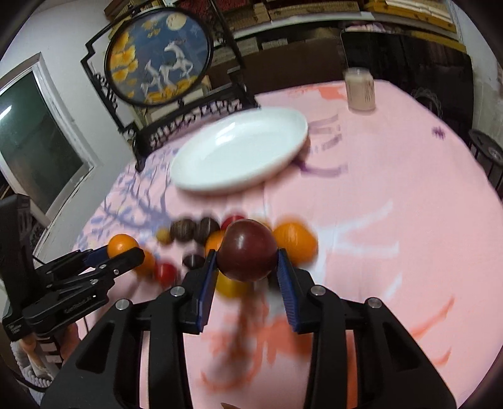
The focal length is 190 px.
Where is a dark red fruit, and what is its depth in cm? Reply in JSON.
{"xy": [247, 254], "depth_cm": 10.5}
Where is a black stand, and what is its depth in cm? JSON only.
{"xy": [158, 52], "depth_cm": 34.4}
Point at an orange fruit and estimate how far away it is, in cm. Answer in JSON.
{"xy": [122, 245], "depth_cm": 16.7}
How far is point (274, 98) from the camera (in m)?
0.508
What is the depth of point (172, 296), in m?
0.069
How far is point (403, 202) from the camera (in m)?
0.168
